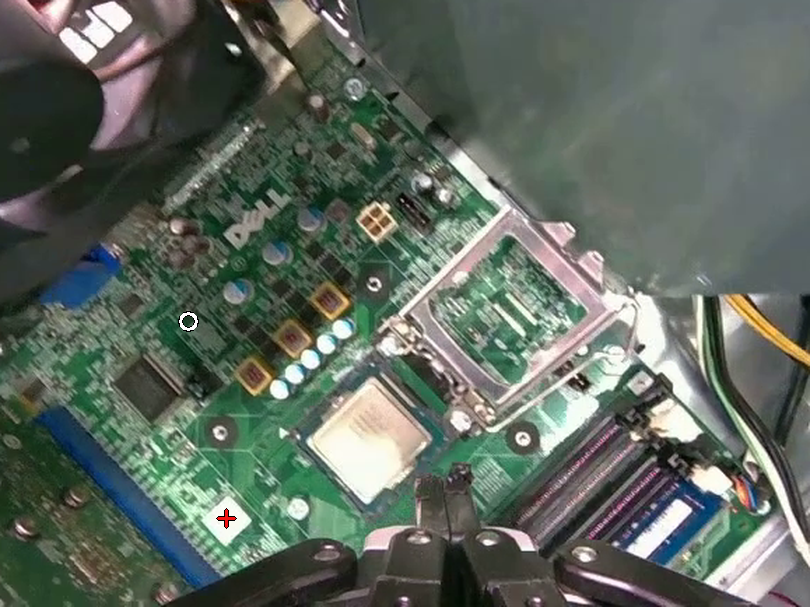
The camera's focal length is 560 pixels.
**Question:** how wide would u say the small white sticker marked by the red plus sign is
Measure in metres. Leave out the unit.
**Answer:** 0.014

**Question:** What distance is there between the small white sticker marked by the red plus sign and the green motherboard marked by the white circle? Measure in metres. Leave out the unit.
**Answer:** 0.070

